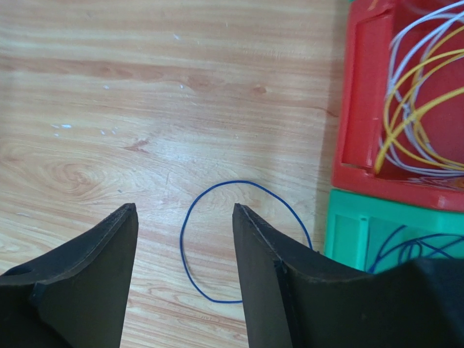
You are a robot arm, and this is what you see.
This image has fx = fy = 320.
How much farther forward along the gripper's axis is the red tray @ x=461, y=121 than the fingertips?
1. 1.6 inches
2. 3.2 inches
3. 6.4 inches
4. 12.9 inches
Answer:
2. 3.2 inches
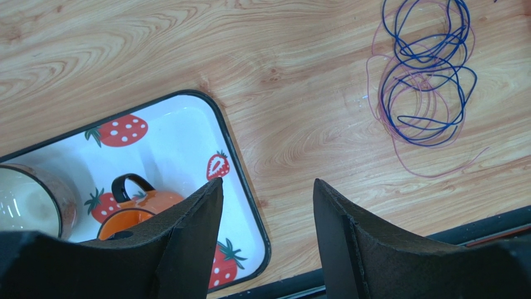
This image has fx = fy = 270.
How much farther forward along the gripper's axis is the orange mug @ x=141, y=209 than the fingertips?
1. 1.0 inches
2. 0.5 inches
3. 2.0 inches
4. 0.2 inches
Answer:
3. 2.0 inches
